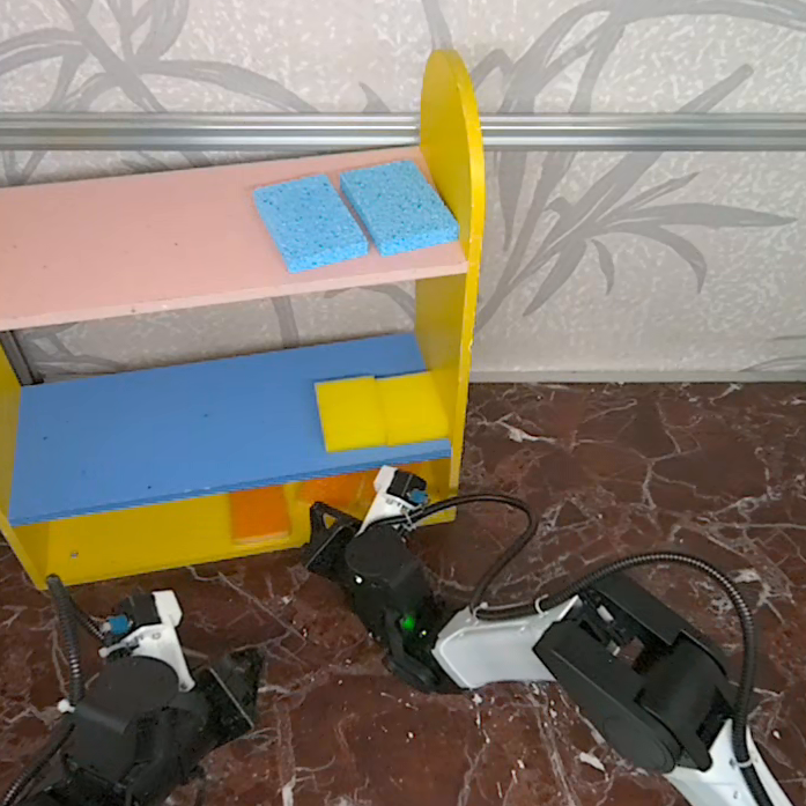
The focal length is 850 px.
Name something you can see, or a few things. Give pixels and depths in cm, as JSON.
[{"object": "yellow sponge near shelf", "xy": [415, 411], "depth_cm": 97.4}, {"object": "yellow sponge", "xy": [354, 418], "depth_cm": 96.7}]
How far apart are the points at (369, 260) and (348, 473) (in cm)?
28.1
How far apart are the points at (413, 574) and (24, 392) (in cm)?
55.6
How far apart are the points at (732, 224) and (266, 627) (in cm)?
77.2
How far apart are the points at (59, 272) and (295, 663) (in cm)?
48.3
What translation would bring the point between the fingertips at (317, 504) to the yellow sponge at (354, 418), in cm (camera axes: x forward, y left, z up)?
-2.7, -4.4, 10.0
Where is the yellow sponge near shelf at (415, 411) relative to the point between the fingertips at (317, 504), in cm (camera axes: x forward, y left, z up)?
-1.9, -11.4, 10.8
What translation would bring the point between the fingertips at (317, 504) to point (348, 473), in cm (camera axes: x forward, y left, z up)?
-2.7, -3.8, 3.7
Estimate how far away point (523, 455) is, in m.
1.153
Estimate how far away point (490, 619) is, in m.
0.724
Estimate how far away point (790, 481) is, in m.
1.131
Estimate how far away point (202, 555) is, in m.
1.036
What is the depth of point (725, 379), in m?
1.257
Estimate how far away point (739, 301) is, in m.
1.192
